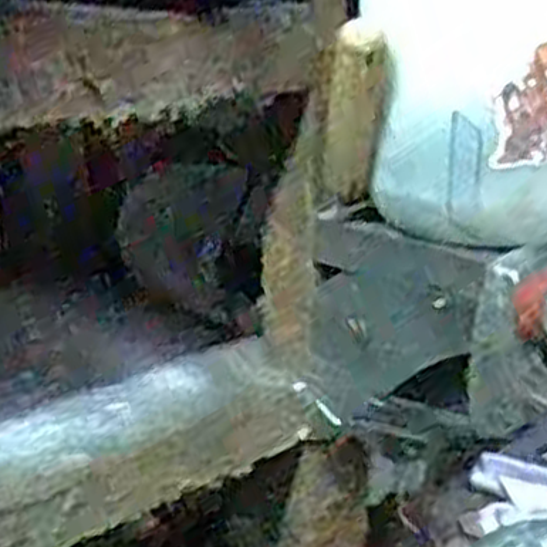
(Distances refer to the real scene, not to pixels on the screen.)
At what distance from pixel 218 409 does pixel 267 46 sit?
7.40 inches

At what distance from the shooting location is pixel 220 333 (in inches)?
25.07

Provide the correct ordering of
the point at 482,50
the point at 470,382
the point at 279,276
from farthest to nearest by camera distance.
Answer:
the point at 279,276 > the point at 470,382 > the point at 482,50

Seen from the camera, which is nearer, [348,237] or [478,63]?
[478,63]

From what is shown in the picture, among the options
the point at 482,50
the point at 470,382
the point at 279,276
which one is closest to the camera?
the point at 482,50

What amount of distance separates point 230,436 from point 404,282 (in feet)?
0.409

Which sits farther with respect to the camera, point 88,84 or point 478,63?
point 88,84

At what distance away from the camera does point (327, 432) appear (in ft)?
2.035

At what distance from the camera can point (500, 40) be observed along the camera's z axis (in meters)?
0.503

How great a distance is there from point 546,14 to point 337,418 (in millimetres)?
239

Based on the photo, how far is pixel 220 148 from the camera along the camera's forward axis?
24.01 inches

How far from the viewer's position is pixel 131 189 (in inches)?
24.73

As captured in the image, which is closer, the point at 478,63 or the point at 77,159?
the point at 478,63

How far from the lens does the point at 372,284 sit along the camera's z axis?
577 mm

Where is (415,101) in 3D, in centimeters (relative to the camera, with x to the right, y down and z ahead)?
(6.6, -7.9, 52.8)

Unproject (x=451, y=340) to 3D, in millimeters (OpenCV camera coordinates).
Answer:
(88, 33, 554)

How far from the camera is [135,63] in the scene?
23.99 inches

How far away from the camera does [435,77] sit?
0.518 metres

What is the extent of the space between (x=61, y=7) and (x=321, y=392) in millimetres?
242

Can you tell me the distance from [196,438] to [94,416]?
0.053 metres

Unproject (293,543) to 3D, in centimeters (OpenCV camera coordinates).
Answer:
(1.2, 16.5, 67.4)

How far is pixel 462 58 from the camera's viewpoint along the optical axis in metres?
0.508

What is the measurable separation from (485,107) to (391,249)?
0.295 feet
